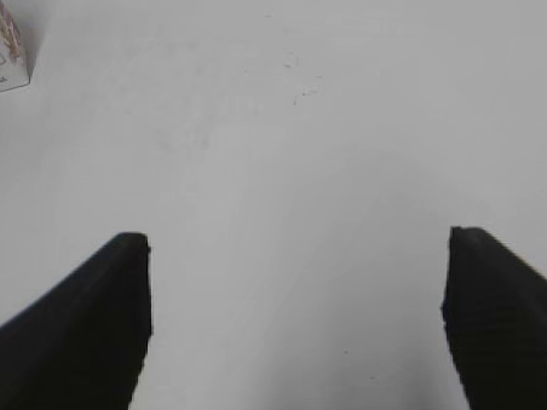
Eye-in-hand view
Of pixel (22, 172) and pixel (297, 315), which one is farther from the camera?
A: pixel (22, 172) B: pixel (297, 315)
A: pixel (22, 172)
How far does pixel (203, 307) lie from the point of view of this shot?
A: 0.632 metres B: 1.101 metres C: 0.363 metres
C: 0.363 metres
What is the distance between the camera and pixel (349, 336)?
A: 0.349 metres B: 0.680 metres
A: 0.349 metres
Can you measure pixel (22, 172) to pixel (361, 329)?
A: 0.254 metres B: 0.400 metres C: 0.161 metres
A: 0.254 metres
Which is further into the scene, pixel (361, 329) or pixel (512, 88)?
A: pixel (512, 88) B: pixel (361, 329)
A: pixel (512, 88)
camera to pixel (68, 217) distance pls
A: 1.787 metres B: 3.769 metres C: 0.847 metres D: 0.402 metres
D: 0.402 metres
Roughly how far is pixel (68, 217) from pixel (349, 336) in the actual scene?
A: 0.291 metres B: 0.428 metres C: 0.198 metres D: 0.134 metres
C: 0.198 metres
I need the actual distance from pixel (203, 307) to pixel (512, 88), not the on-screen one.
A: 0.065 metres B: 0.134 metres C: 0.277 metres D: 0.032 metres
C: 0.277 metres
